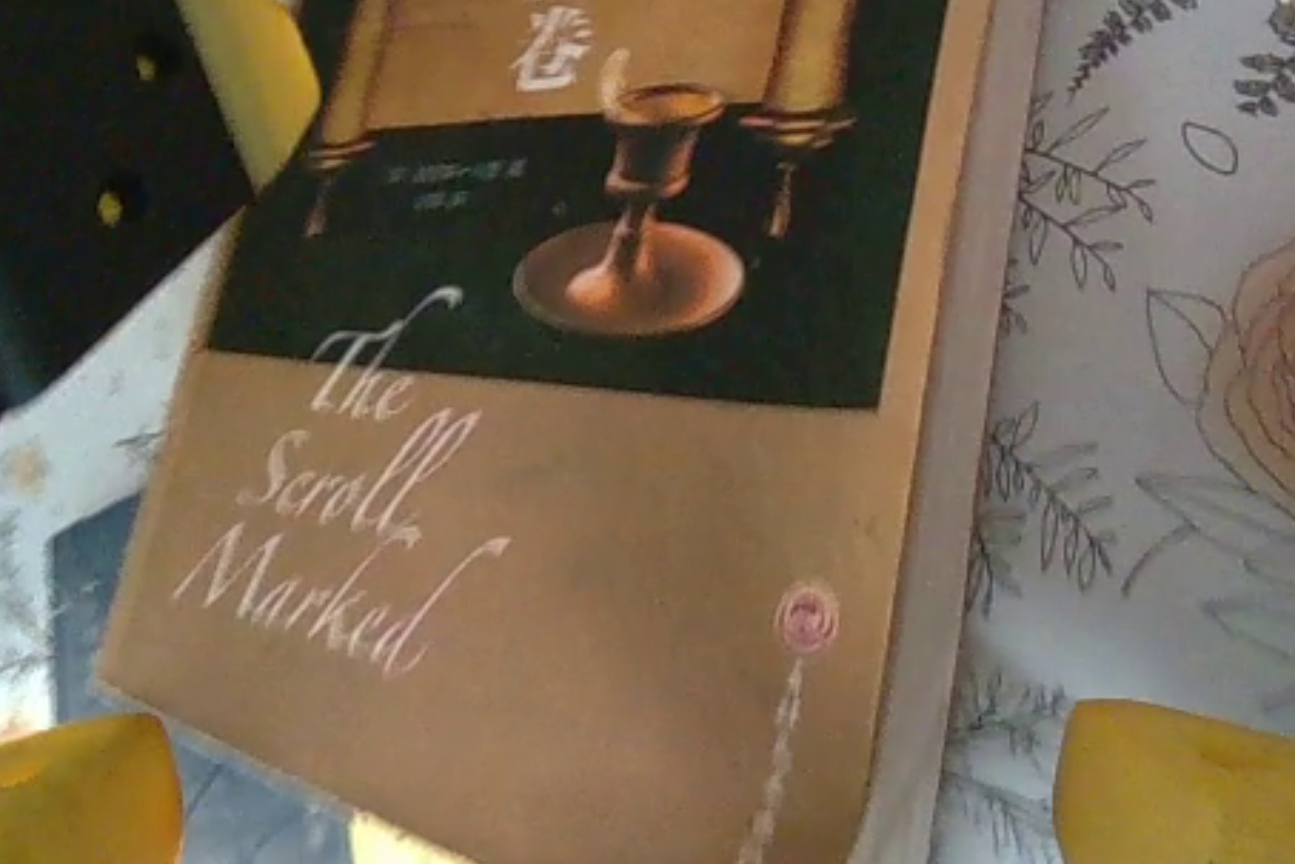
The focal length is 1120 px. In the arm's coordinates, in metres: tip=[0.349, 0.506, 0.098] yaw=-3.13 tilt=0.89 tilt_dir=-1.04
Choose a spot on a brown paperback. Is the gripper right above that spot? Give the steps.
Brown paperback: at (626, 232)
Where the gripper would land: (786, 744)
Offset right in the picture ~ -0.023 m
Offset up in the picture ~ 0.069 m
Picture right, in the arm's axes = (cos(yaw), sin(yaw)) = (cos(-3.13), sin(-3.13)) = (-1.000, -0.012)
Picture up, in the arm's axes = (-sin(yaw), cos(yaw)) = (0.012, -1.000)
Move = offset right * picture right + offset up * picture up = -0.023 * (-1.000, -0.012) + 0.069 * (0.012, -1.000) = (0.024, -0.069) m
New position = tip + move = (0.349, 0.506) + (0.024, -0.069) = (0.373, 0.437) m
Distance to move = sqrt(0.024**2 + (-0.069)**2) = 0.073 m
Lined up (within 0.02 m)? 0.073 >= 0.02, so no
